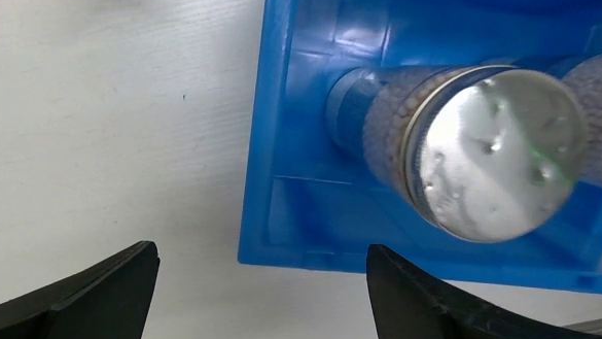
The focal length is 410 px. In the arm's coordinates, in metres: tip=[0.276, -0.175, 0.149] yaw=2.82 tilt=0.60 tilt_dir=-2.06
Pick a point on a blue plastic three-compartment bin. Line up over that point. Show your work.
Blue plastic three-compartment bin: pixel (342, 12)
Where the gripper would land: (255, 229)
Gap right in the picture ≈ 0.061 m
Gap up in the picture ≈ 0.101 m
Picture right, in the arm's axes = (cos(yaw), sin(yaw)) = (cos(2.82), sin(2.82)) = (-0.949, 0.316)
Picture up, in the arm's axes = (-sin(yaw), cos(yaw)) = (-0.316, -0.949)
Move = gap right · picture right + gap up · picture up = 0.061 · (-0.949, 0.316) + 0.101 · (-0.316, -0.949) = (-0.090, -0.077) m
Goal = tip + move = (0.276, -0.175) + (-0.090, -0.077) = (0.186, -0.252) m
Length of the move = √((-0.090)² + (-0.077)²) = 0.118 m
Lined up already (within 0.02 m)? 0.118 ≥ 0.02, so no
